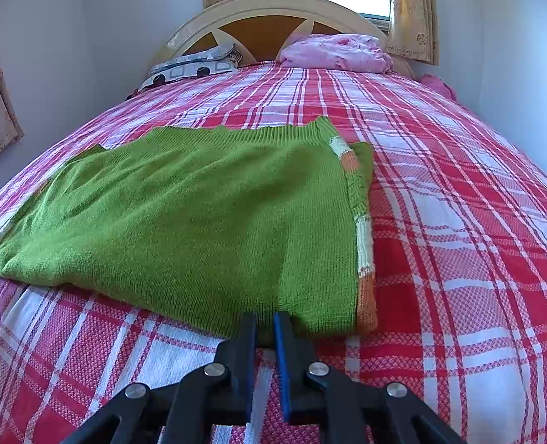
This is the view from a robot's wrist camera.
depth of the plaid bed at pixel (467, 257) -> 0.137m
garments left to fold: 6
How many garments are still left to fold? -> 6 garments
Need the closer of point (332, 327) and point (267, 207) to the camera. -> point (332, 327)
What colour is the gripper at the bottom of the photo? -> Black, with silvery screws
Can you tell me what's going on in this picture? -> A green knitted garment lies on a bed with a checked cover, with a black gripper reaching in from the bottom of the view.
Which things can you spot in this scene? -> I can see a bed with a plaid sheet, a knitted garment, pillows, a headboard, curtains and a gripper.
